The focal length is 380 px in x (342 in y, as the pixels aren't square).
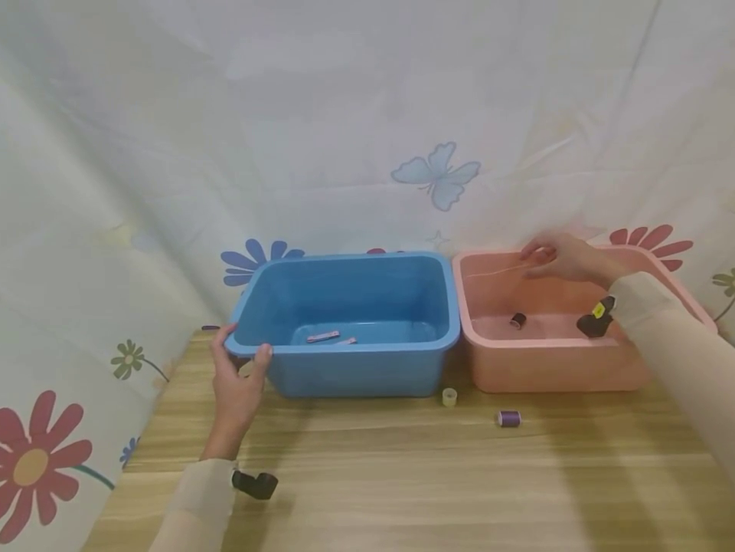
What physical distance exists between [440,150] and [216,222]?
1.195 ft

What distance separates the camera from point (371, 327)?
740 mm

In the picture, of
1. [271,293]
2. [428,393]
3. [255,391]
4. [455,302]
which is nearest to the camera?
[255,391]

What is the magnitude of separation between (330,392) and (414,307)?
235 mm

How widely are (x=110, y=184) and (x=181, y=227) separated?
0.11 meters

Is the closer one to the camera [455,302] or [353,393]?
[455,302]

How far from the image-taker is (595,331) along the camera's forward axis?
46.1 centimetres

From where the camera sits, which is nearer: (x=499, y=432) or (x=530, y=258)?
(x=499, y=432)

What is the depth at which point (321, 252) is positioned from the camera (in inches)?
26.24

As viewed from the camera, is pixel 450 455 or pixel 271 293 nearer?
pixel 450 455

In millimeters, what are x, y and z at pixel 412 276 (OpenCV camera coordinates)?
(84, 0, 685)

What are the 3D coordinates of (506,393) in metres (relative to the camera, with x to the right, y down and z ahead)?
(0.226, 0.210, 0.597)

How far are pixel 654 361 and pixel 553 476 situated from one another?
23.6cm

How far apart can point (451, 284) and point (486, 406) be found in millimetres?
225

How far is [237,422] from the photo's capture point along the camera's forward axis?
18.88 inches

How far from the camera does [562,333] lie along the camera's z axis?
679 mm

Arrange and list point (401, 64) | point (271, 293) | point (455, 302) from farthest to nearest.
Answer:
point (271, 293)
point (455, 302)
point (401, 64)

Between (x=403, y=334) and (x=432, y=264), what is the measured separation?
0.555ft

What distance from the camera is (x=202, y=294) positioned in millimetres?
729

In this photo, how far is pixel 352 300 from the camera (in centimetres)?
73.8

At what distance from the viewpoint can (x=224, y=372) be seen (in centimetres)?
50.4

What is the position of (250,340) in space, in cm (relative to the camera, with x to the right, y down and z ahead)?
(-18.9, 11.7, 62.0)

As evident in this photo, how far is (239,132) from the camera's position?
0.49 m
